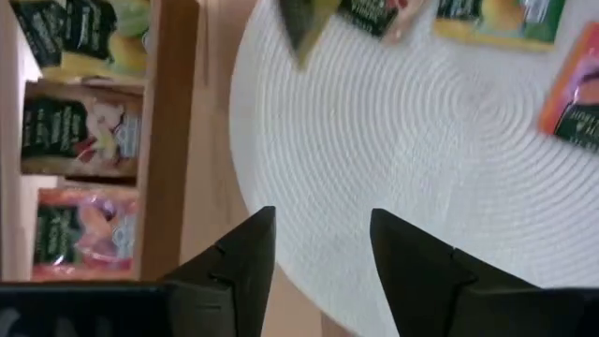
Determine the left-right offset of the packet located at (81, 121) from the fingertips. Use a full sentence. With respect to the gripper tips, the lateral displacement of the packet located at (81, 121) is 6.8 inches left.
